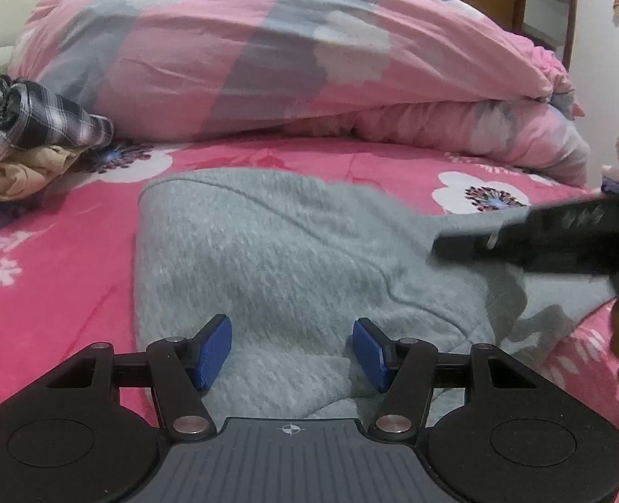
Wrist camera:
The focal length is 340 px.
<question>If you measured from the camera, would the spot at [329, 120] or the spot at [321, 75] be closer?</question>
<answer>the spot at [321, 75]</answer>
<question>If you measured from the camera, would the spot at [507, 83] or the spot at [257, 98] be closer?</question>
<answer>the spot at [257, 98]</answer>
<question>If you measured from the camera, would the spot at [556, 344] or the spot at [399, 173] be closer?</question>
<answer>the spot at [556, 344]</answer>
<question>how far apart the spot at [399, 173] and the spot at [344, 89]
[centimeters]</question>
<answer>15.6 cm</answer>
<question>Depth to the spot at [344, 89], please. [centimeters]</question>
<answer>48.7 cm</answer>
